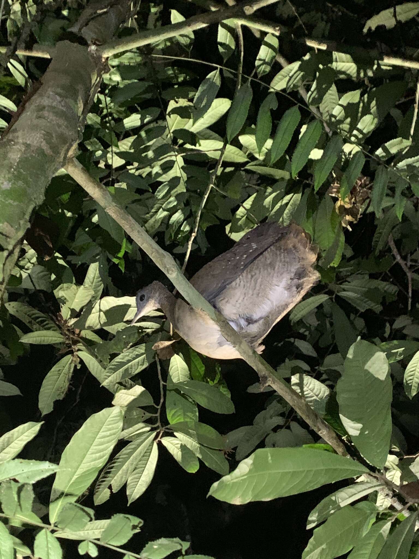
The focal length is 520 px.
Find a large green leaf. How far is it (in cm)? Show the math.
Pixel: (283, 474)
Opposite edges: (211, 487), (364, 467)
Apparent size = sqrt((364 - 211)^2 + (487 - 467)^2) = 154 px
Real size: about 20.3 cm
Distance from the camera = focal length * real size / apparent size = 520 * 20.3 / 154 = 68.5 cm
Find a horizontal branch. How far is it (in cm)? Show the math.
Pixel: (200, 302)
Opposite edges: (68, 161), (346, 454)
Apparent size = sqrt((346 - 68)^2 + (454 - 161)^2) = 404 px
Real size: about 56.0 cm
Distance from the camera = focal length * real size / apparent size = 520 * 56.0 / 404 = 72.1 cm
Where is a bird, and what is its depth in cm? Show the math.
Pixel: (241, 289)
Opposite edges: (131, 322), (315, 247)
Apparent size = sqrt((315 - 131)^2 + (322 - 247)^2) = 199 px
Real size: about 34.8 cm
Distance from the camera = focal length * real size / apparent size = 520 * 34.8 / 199 = 90.9 cm
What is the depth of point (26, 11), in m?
0.98
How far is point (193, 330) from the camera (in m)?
0.87
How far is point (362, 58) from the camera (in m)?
0.93
